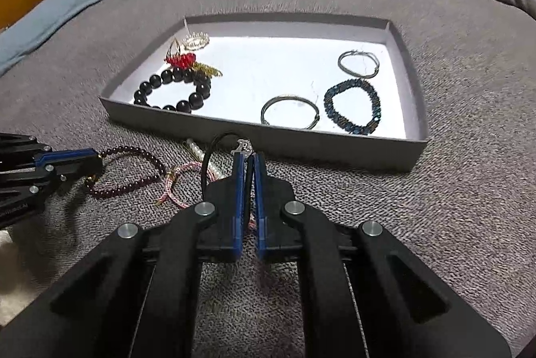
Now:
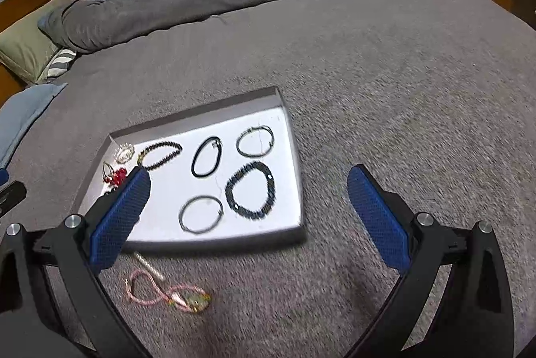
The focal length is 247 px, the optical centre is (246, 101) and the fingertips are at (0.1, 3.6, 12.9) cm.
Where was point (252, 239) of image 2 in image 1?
[358, 144]
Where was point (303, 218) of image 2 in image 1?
[424, 138]
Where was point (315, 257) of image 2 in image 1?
[421, 191]
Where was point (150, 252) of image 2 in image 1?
[212, 144]
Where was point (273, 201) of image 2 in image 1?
[378, 120]
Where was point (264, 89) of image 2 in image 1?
[374, 19]
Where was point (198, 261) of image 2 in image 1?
[279, 167]
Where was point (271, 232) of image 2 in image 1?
[386, 140]
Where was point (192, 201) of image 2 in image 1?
[281, 100]
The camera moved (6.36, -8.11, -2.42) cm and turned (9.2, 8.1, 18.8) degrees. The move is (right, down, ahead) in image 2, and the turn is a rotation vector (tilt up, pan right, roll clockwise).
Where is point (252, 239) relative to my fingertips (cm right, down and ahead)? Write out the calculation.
Same point in image 1: (358, 144)
Lens distortion: too large to triangulate
Estimated depth ~ 17.3 cm
Right of the camera ~ 0.5 cm
Down from the camera ~ 10.9 cm
Offset = (right, down, depth) - fingertips = (0.5, 10.9, 17.3) - (0.1, 3.6, 12.9) = (0.4, 7.3, 4.4) cm
Between the fingers? no
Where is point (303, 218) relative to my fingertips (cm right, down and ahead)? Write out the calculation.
Same point in image 1: (424, 138)
Lens distortion: too large to triangulate
Estimated depth ~ 17.4 cm
Right of the camera ~ 4.4 cm
Down from the camera ~ 9.1 cm
Offset = (right, down, depth) - fingertips = (4.4, 9.1, 17.4) - (0.1, 3.6, 12.9) = (4.3, 5.5, 4.5) cm
Between the fingers? no
